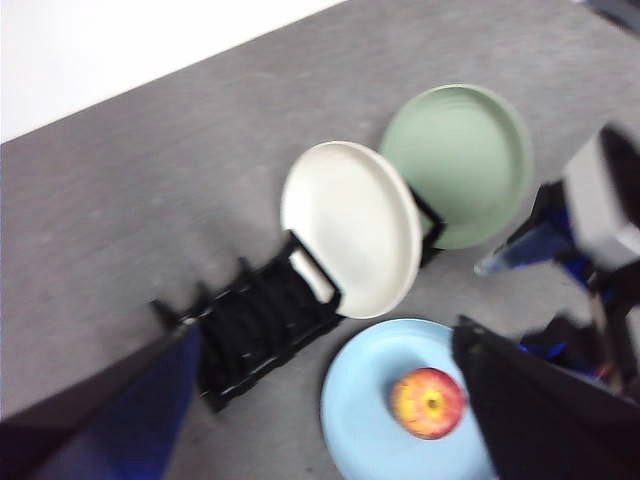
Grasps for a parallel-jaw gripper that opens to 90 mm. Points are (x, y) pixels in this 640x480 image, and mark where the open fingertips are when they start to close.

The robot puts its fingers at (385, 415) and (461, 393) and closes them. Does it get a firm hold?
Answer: Yes

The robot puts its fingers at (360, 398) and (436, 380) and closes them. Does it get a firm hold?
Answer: No

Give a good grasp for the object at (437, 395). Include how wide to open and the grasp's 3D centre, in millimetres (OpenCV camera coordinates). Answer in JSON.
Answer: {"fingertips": [[395, 372], [456, 442]], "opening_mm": 90, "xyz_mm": [102, 174, 479]}

